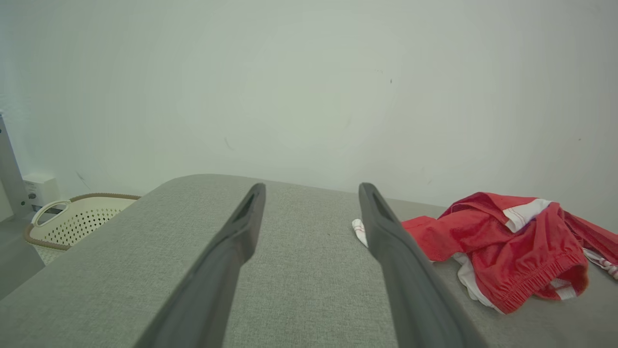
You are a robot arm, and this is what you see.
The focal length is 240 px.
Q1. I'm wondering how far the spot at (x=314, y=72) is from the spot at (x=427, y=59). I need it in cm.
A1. 25.9 centimetres

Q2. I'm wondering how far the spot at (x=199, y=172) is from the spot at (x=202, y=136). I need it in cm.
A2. 10.2 centimetres

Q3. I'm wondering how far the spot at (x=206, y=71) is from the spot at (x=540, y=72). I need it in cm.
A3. 78.8 centimetres

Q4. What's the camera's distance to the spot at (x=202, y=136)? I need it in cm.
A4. 61.1 centimetres

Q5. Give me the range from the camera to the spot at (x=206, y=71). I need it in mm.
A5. 559 millimetres

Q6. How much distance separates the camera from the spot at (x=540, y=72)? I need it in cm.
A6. 52.1 centimetres

